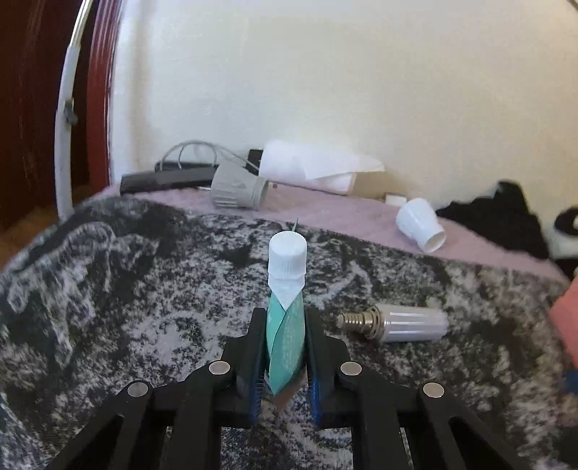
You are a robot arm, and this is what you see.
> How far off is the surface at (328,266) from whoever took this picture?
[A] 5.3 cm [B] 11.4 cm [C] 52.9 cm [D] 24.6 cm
[D]
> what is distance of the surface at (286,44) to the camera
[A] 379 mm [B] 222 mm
[A]
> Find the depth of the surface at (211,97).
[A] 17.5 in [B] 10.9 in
[A]
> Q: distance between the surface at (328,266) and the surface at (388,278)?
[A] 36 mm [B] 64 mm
[B]
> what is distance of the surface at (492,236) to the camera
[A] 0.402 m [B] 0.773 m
[A]
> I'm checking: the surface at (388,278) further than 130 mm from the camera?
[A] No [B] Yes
[B]
